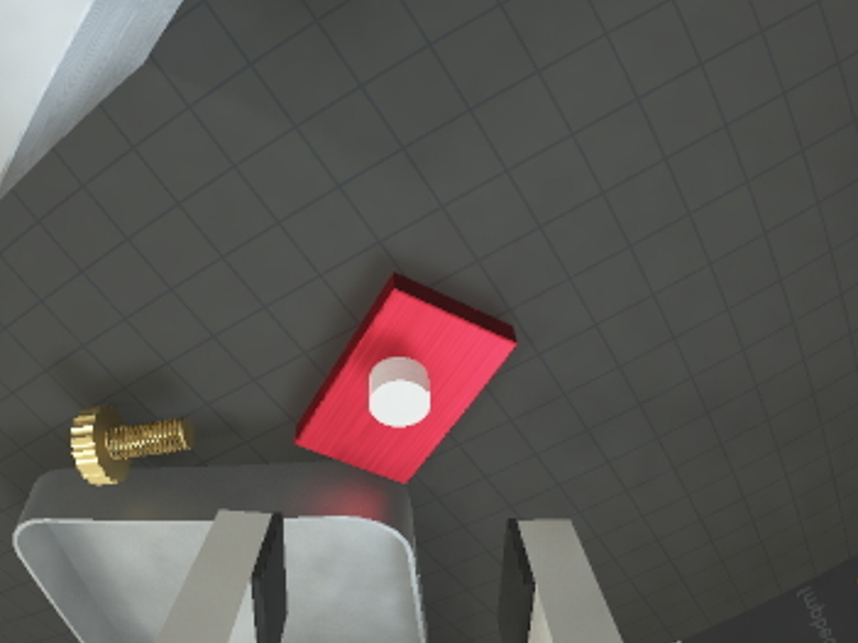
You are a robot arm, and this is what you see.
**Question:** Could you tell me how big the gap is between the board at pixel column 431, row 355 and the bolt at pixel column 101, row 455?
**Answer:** About 1.2 in

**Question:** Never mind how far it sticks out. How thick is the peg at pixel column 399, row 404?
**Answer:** About 0.6 in

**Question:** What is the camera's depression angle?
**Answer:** About 55 degrees

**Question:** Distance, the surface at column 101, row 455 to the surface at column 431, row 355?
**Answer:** About 4.0 in

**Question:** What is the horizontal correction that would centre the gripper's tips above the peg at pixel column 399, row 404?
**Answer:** About 0.7 in

